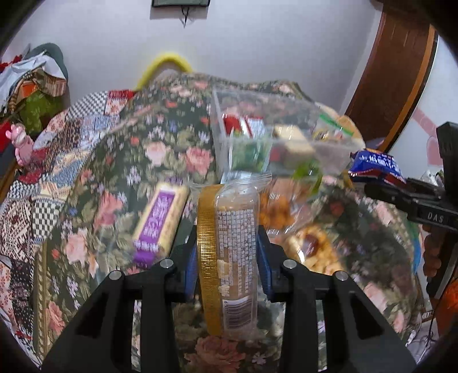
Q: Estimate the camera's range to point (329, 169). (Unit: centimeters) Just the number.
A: 28.0
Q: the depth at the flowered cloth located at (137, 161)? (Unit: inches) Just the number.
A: 9.5
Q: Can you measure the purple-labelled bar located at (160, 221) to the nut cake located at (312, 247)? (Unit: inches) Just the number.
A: 6.4
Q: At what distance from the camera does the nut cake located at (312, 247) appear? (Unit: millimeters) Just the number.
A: 157
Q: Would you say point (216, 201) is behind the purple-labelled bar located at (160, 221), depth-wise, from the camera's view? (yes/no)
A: No.
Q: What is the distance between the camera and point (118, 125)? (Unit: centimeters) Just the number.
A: 32.3
